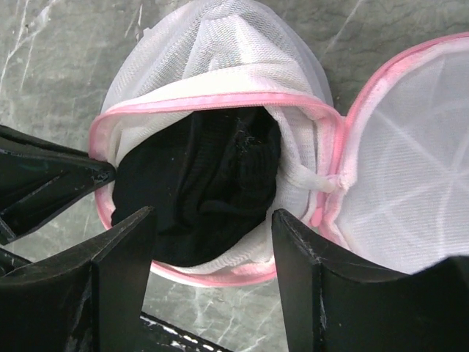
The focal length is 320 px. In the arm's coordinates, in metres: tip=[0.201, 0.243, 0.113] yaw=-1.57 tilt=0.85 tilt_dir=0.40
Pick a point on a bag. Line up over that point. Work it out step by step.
Bag: pixel (222, 64)
Spot straight below the gripper: (240, 202)
Offset right in the image ≈ -0.006 m
Offset up in the image ≈ 0.073 m
Image right, in the arm's axes = (cos(yaw), sin(yaw)) = (cos(-1.57), sin(-1.57)) = (0.001, -1.000)
Image up, in the arm's axes = (-sin(yaw), cos(yaw)) = (1.000, 0.001)
Move = offset right × image right + offset up × image up = -0.006 × (0.001, -1.000) + 0.073 × (1.000, 0.001) = (0.073, 0.006) m
Goal = tip + move = (0.201, 0.243) + (0.073, 0.006) = (0.274, 0.249) m
Distance to move = √(0.073² + 0.006²) = 0.073 m
Already lined up (within 0.02 m)? 0.073 ≥ 0.02, so no
